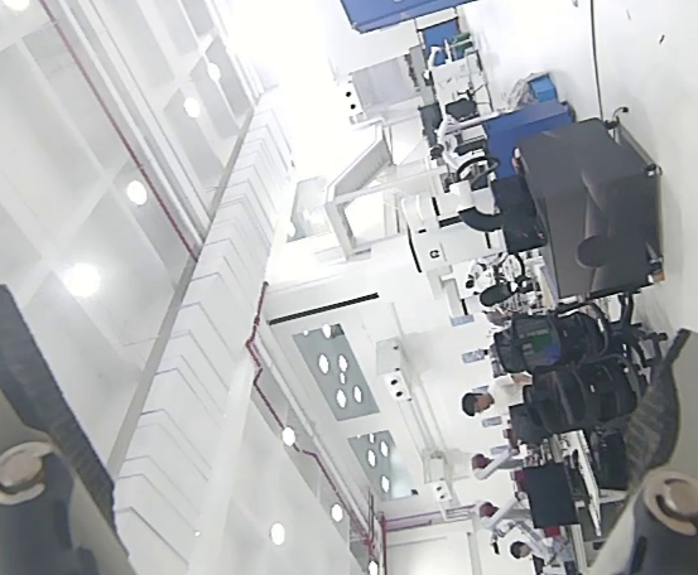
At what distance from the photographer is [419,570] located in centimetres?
792.3

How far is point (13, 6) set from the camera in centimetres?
528.0

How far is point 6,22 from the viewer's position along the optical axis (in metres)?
5.219

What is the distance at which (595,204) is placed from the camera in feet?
9.777

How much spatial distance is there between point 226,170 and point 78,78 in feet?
6.812

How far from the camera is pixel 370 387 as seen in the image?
7.166 metres

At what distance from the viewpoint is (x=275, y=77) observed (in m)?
7.622

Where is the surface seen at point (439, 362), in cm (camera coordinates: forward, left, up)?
(685.6, -103.5, -85.5)

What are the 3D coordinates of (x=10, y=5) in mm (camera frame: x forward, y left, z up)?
(5270, 2956, 2465)

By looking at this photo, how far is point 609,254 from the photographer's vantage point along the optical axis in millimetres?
3076

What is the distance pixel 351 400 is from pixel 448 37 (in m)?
4.396

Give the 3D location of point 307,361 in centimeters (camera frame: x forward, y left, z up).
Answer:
(718.1, 49.3, -87.6)

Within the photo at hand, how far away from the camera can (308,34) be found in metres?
7.314

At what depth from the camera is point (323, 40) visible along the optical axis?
737.0 cm
